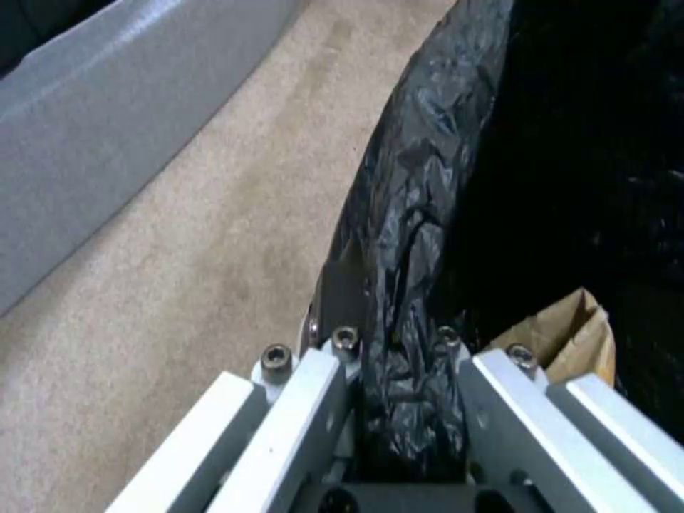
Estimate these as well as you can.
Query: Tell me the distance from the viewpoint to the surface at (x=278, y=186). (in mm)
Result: Approx. 560 mm
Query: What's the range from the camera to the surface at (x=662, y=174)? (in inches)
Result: Approx. 7.3 in
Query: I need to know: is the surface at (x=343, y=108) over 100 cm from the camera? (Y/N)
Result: N
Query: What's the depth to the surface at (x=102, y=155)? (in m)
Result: Approx. 0.453 m
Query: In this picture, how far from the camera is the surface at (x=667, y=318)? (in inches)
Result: Approx. 8.1 in
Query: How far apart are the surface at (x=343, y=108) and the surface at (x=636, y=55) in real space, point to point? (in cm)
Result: Approx. 52.0 cm
